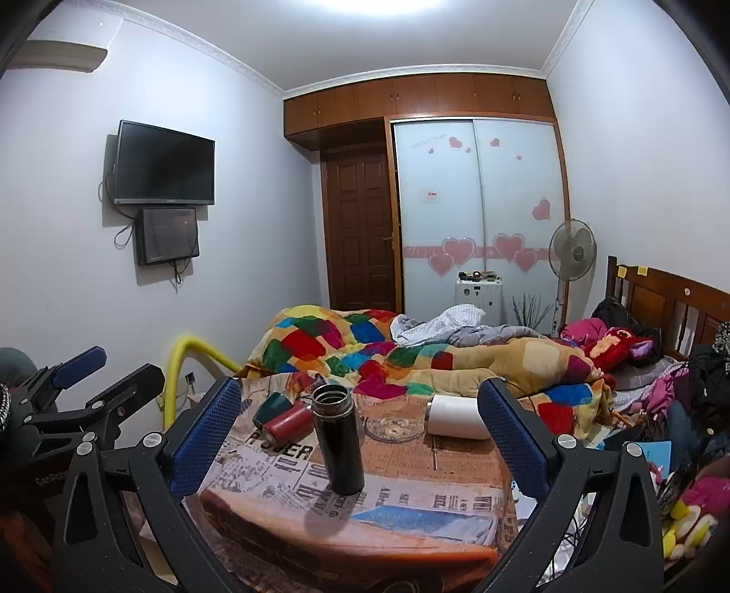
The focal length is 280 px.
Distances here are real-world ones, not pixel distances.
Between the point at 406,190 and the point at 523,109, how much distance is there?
4.437 ft

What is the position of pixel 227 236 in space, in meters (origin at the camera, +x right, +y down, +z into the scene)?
(-0.892, -0.460, 1.788)

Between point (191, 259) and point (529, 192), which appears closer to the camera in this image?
point (191, 259)

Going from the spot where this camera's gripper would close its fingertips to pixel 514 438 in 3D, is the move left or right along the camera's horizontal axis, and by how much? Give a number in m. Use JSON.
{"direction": "right", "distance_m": 0.059}

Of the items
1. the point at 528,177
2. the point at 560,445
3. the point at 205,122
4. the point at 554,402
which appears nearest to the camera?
the point at 560,445

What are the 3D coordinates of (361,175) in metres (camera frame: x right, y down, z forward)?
(0.061, -1.403, 2.911)

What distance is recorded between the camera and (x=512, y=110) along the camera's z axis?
171.6 centimetres

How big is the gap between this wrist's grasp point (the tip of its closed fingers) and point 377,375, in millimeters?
818

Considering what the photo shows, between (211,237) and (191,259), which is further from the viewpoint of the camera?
(211,237)

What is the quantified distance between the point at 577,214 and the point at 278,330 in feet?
7.58

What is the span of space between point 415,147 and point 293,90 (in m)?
1.38

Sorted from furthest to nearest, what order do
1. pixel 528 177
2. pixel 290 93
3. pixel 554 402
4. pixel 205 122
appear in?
1. pixel 290 93
2. pixel 528 177
3. pixel 205 122
4. pixel 554 402

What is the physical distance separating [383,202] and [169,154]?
2.23 meters

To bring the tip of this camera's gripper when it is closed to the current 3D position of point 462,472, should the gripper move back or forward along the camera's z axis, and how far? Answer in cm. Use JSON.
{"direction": "forward", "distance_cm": 28.6}

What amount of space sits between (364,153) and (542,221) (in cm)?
199.1

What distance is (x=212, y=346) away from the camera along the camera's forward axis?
1566mm

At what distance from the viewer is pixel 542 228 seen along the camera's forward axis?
1924 millimetres

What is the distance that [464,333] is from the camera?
3.393 ft

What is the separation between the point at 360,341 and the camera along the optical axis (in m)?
1.27

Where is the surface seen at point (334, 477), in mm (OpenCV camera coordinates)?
(-36, 286, 395)

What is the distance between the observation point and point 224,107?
5.023 feet

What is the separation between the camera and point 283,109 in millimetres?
2288

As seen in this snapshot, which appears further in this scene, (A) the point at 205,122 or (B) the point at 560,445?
(A) the point at 205,122

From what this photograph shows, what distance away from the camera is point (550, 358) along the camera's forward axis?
0.71m

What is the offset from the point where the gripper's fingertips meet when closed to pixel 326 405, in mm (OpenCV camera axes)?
(-40, 101, 229)

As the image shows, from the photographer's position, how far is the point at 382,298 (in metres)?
3.17

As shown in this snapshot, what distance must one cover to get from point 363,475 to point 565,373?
27.61 inches
